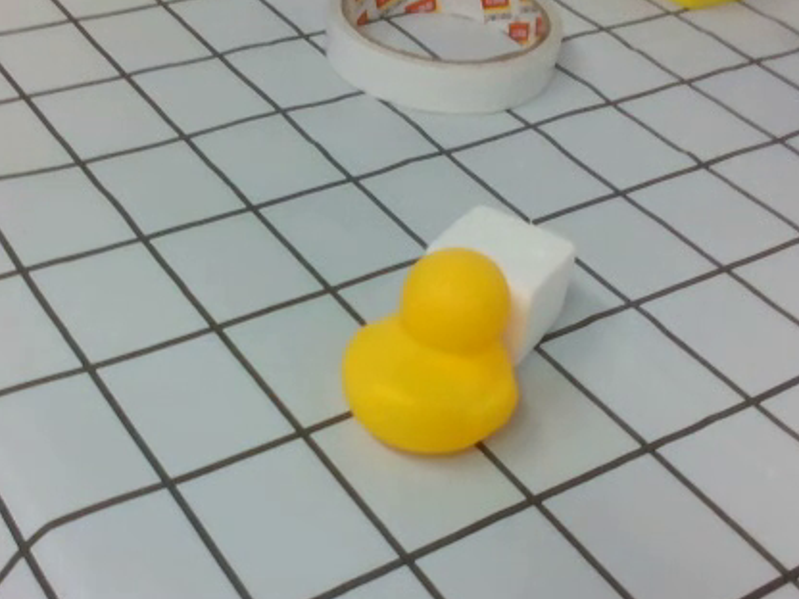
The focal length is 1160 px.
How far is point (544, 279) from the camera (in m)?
0.312
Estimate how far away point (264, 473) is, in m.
0.290
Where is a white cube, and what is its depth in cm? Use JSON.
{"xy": [513, 269], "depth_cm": 31.4}
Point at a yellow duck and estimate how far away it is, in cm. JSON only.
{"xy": [436, 363], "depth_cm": 29.4}
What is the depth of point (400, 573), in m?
0.271
